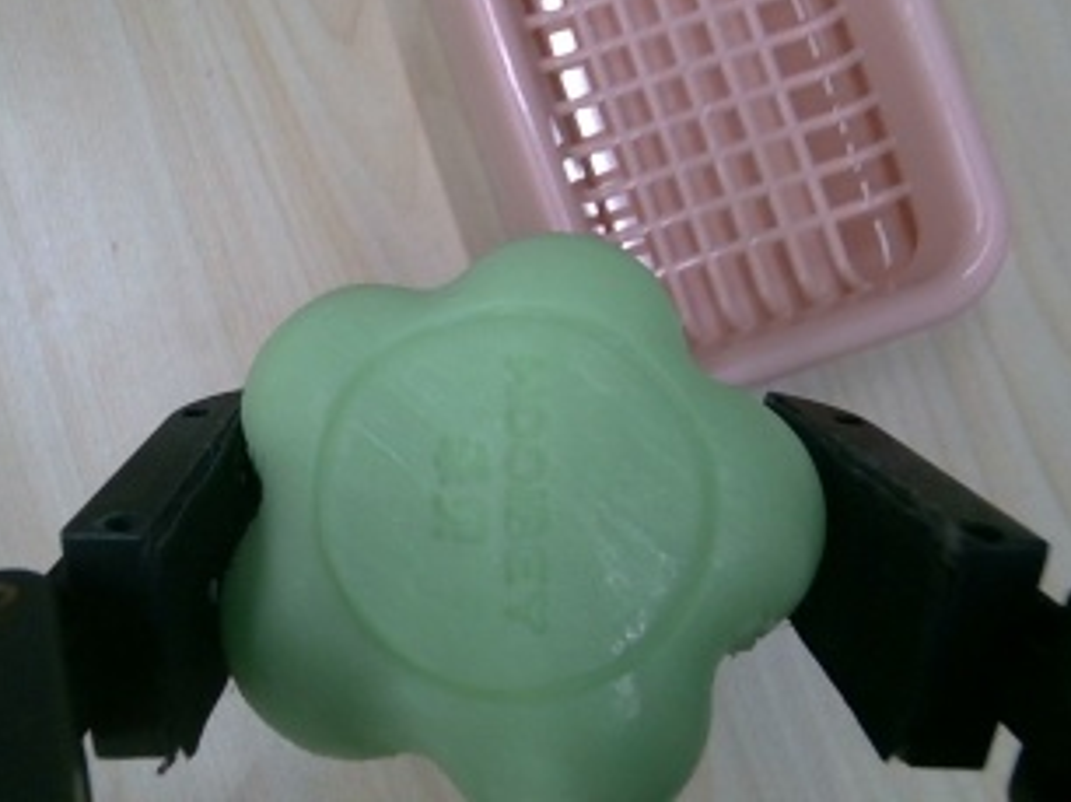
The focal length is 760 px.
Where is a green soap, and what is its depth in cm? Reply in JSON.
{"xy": [540, 530], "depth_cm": 6.9}
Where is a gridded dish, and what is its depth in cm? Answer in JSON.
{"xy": [719, 106], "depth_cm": 16.0}
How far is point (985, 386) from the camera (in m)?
0.173
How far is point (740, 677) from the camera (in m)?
0.170
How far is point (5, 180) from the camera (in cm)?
17.4
